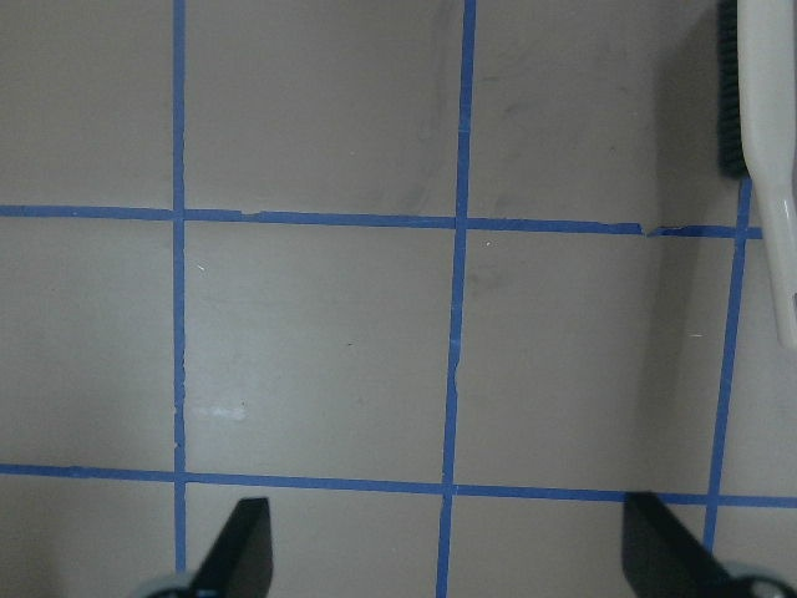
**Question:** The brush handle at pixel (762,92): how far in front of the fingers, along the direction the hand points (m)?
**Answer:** 0.279 m

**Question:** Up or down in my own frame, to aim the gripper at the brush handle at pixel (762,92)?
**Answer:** up

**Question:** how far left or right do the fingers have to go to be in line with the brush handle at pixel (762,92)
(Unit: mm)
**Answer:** 254 mm to the right

